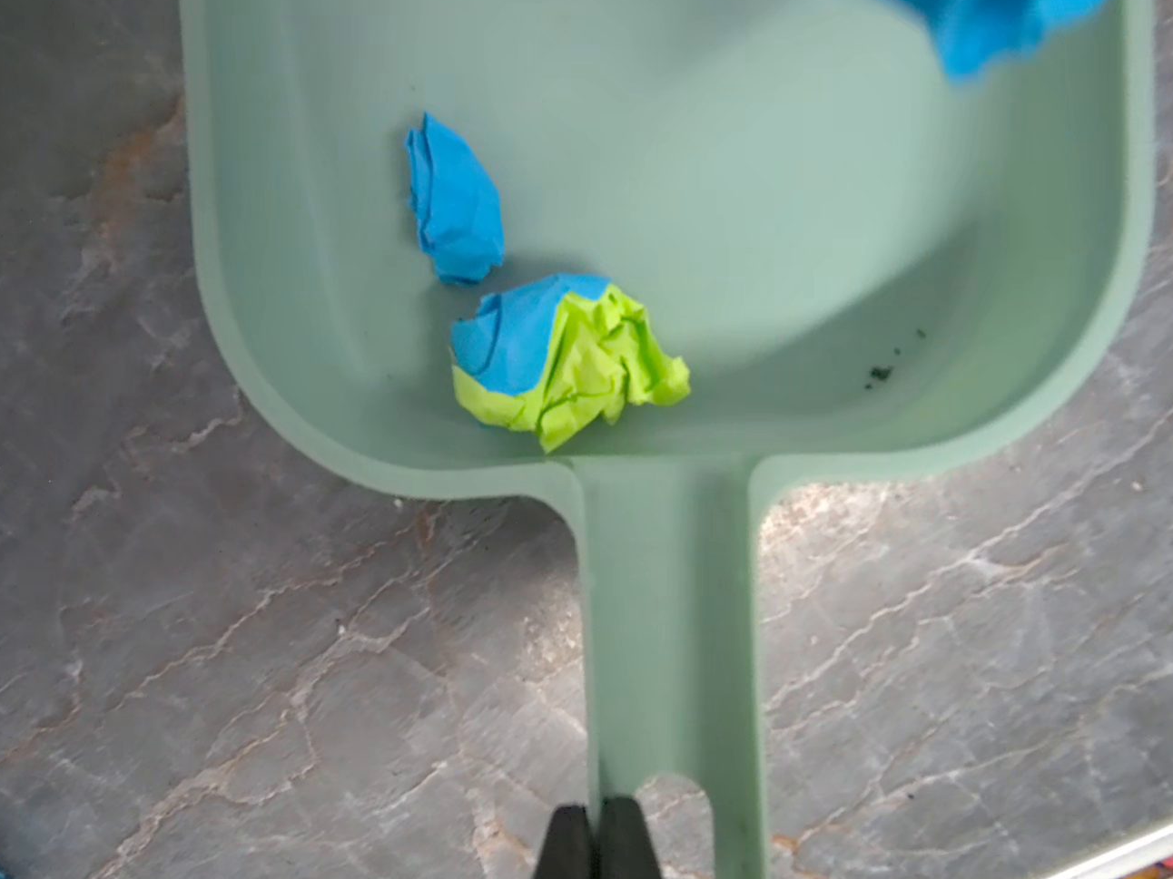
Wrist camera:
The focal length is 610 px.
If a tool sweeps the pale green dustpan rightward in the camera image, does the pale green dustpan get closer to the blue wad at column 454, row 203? no
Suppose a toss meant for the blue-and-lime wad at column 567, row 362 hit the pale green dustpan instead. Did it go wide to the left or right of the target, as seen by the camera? right
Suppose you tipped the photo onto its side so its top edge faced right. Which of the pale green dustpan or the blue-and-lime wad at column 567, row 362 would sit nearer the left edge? the blue-and-lime wad
